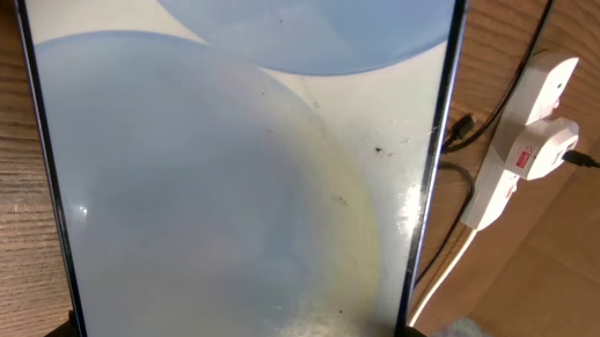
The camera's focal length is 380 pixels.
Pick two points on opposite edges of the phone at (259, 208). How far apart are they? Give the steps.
True span ≈ 7.4 cm
Endpoints: (55, 208), (425, 208)
Apparent span = 425 - 55 = 370 px
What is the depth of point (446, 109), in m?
0.069
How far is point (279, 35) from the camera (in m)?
0.064
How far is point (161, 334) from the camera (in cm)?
8.5
